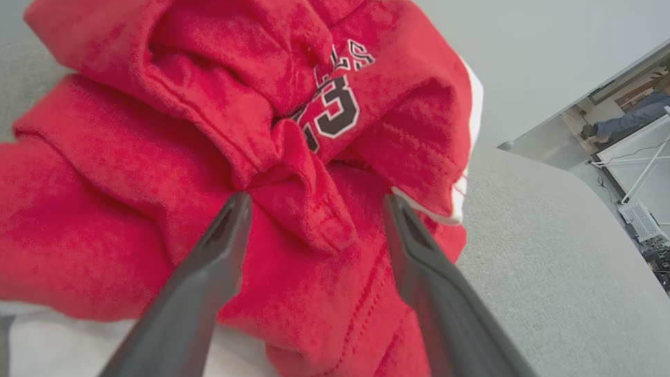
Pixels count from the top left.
What's the range from the camera to the seat located at (553,273) in mm? Roughly is fine. Format: JSON
=> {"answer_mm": 355}
Camera distance of the spot at pixel (290,290) in mm? Roughly is fine. Format: JSON
=> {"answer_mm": 111}
From where the camera sits, does the spot at pixel (41,223) lie nearer than the spot at pixel (535,83)? Format: JSON
=> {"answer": true}
Depth to the spot at pixel (70,184), please. (in mm) Roughly is fine. Format: JSON
=> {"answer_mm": 85}
Quick one: the spot at pixel (628,27) or the spot at pixel (465,1), which is farther out from the camera? Format: JSON
=> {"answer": "spot at pixel (628,27)"}
Less than 720 millimeters from the camera: is that where the spot at pixel (606,301) is? Format: JSON
=> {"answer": true}
